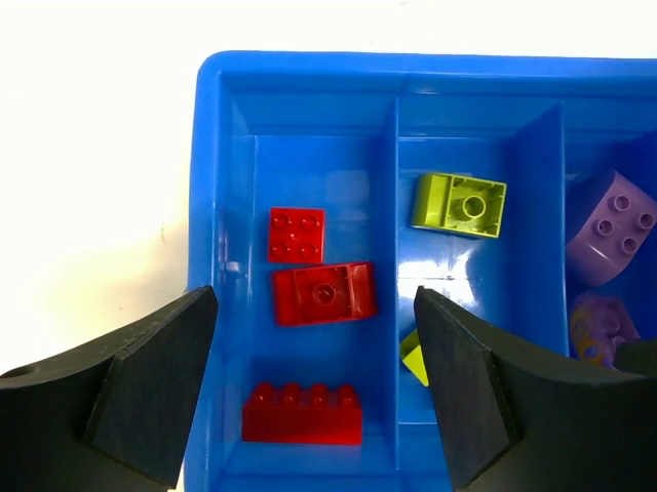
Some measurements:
- Distance check: which is farther from the gripper's fingertips, the purple brick at (610,214) or the blue tray at (334,132)?
- The purple brick
- The blue tray at (334,132) stays where it is. Does the red lego at (295,415) need to move up or down in the image to get there?
- Up
- Is the purple brick at (610,214) found to the left or right of the red lego at (295,415) in this wrist-cam image?
- Right
